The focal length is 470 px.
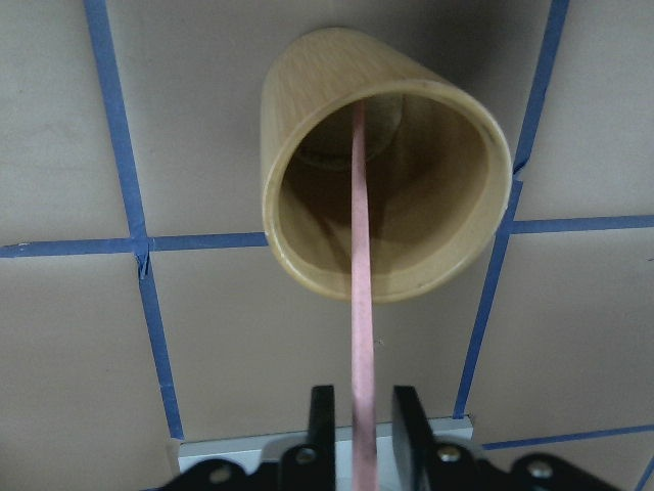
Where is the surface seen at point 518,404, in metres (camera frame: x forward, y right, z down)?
(0.419, 0.165, 0.144)

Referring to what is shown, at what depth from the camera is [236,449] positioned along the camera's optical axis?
385 millimetres

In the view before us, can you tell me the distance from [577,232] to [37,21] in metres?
0.345

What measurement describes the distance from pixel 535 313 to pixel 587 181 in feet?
0.360

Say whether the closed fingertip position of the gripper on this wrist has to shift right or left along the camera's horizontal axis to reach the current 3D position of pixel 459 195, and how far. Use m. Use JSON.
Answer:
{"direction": "right", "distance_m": 0.039}

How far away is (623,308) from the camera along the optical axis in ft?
1.233

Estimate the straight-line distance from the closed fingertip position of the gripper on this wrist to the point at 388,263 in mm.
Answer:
63

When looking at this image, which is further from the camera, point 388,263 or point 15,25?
point 15,25

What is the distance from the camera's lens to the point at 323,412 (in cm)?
13.7

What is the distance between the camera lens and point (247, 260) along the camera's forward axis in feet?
1.002

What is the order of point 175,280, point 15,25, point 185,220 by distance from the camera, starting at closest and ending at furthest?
point 15,25 < point 185,220 < point 175,280

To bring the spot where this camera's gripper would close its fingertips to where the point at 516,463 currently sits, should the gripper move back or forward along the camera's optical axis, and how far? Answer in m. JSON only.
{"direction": "back", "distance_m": 0.050}

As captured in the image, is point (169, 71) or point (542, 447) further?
point (542, 447)

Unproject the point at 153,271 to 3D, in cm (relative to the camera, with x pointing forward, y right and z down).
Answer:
(30.1, -11.4, 1.9)

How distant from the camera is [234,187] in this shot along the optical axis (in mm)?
280

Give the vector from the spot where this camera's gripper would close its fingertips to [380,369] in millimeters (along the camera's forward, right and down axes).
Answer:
(213, 27, 40)

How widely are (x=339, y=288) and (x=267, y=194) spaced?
4.8 cm

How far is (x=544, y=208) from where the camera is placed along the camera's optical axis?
317mm

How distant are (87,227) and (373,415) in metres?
0.217

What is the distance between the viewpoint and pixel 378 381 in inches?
14.90

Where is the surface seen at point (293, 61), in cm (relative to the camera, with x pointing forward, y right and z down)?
(20.2, -1.7, -7.7)

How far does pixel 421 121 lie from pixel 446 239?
6.7 cm

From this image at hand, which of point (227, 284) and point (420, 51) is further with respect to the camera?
point (227, 284)

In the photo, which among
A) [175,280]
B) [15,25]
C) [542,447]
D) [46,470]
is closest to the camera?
[15,25]

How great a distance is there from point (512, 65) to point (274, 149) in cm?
18.1

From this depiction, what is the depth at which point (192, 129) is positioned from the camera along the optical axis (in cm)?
25.9

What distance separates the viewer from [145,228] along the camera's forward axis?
285 mm
